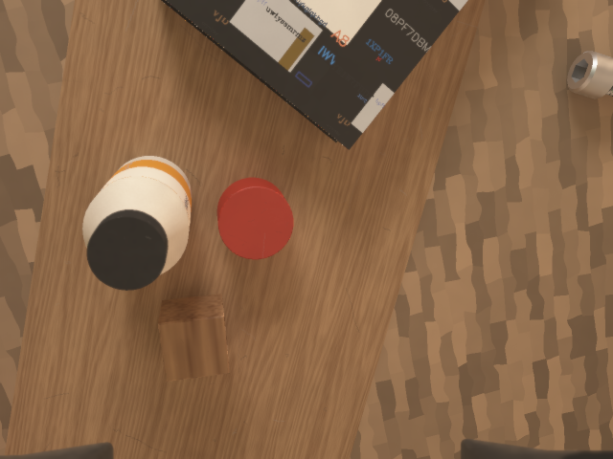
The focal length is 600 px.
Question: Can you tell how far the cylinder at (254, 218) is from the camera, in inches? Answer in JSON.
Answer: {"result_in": 13}

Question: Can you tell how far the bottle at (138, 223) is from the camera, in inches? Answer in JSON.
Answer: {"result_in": 9}

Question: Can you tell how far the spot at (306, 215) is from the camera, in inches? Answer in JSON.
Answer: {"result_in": 14}

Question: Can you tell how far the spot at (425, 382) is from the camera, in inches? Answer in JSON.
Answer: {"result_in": 16}

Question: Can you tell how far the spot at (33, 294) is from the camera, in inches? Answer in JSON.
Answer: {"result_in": 14}

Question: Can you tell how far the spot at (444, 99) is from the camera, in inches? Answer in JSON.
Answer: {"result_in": 14}

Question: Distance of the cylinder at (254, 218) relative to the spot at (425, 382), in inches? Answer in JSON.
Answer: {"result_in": 7}

